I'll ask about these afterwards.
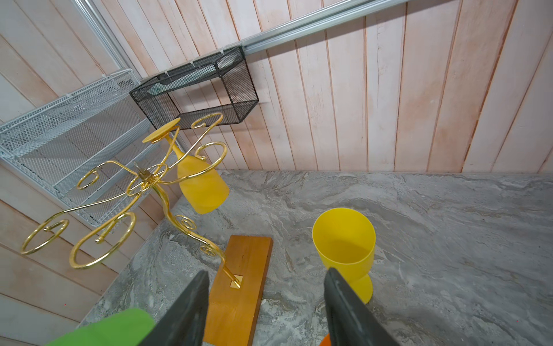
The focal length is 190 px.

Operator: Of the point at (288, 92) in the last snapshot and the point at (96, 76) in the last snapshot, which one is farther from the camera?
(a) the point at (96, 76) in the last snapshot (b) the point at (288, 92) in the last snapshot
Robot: (a)
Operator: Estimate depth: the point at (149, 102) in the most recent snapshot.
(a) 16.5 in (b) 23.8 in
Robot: (b)
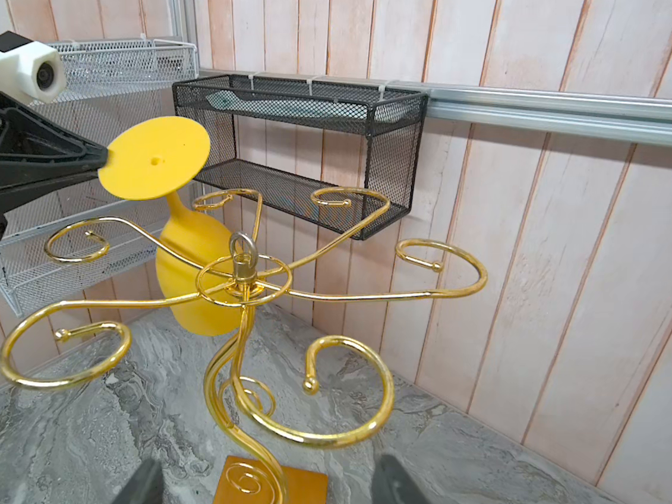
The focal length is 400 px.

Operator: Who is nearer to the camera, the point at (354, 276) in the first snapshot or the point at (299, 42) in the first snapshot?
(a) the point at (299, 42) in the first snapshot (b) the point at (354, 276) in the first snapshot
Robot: (b)
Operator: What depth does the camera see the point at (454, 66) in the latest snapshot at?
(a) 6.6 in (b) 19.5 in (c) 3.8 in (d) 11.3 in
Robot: (b)
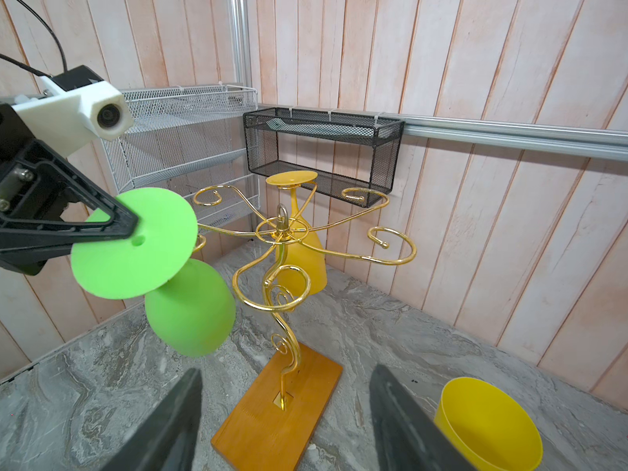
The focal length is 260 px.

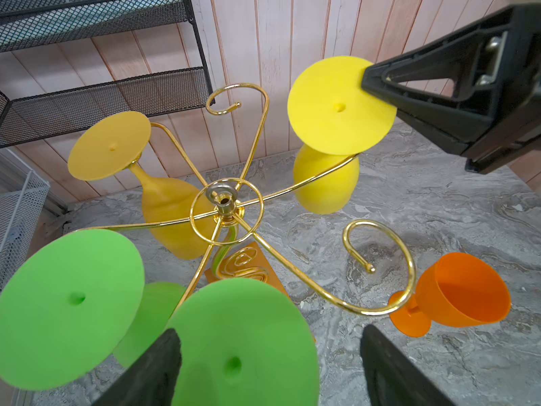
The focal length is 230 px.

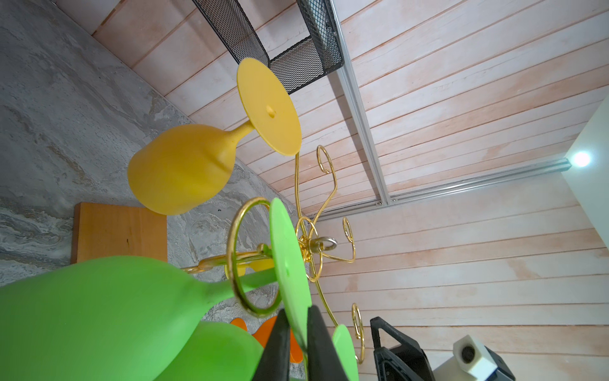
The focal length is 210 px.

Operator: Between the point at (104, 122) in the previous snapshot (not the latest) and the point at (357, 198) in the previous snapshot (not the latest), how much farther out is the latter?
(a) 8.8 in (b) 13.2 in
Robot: (b)
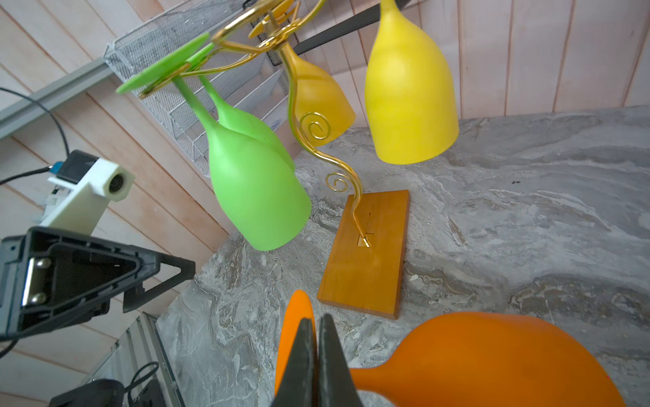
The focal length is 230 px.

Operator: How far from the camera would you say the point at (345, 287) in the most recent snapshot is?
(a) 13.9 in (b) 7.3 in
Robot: (a)
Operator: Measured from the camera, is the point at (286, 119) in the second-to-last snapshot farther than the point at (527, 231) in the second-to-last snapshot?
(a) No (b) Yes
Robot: (a)
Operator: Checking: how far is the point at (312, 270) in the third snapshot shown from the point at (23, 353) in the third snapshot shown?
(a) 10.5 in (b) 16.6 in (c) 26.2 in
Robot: (c)
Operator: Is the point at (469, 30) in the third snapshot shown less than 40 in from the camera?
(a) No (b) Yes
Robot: (b)
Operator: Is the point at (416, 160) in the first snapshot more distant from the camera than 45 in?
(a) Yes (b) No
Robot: (b)
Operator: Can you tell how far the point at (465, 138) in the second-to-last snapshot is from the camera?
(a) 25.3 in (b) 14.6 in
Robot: (a)
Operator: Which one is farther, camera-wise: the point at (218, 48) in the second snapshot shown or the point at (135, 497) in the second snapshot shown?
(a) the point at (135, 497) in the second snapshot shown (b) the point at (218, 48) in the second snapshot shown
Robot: (b)
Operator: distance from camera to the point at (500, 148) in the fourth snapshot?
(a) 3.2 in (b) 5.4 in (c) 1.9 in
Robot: (b)
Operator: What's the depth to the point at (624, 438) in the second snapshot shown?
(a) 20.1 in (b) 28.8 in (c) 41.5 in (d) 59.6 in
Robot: (a)
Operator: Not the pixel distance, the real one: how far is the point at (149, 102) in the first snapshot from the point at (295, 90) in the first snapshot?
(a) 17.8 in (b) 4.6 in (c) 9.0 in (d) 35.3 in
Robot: (a)
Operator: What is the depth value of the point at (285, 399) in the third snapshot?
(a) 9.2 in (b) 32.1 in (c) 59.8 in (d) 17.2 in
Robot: (d)
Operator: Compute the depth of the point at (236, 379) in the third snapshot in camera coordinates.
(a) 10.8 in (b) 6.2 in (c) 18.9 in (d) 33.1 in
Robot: (c)
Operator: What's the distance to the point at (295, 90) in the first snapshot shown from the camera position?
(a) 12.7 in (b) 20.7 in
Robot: (b)
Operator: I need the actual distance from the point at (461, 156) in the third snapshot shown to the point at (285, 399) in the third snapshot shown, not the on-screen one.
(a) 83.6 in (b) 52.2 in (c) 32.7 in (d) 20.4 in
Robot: (d)
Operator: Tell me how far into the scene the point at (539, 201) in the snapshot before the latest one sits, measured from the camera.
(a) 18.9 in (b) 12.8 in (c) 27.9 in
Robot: (c)
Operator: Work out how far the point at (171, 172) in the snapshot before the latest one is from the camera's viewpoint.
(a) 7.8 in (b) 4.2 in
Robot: (a)
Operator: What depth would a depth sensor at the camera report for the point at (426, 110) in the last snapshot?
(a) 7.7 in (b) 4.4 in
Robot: (a)
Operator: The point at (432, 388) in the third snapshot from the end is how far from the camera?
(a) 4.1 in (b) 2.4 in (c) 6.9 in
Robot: (b)
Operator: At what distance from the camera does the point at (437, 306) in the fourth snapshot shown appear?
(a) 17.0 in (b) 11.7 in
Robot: (b)
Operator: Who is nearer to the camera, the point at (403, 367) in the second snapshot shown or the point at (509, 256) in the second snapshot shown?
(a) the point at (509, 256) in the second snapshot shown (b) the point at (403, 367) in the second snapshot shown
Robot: (a)
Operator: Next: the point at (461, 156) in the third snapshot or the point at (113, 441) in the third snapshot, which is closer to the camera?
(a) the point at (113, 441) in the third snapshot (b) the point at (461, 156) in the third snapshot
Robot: (a)
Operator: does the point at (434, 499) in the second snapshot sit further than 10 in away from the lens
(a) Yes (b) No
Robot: (a)
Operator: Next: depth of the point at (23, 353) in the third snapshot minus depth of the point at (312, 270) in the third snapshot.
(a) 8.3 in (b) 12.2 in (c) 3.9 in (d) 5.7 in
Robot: (c)
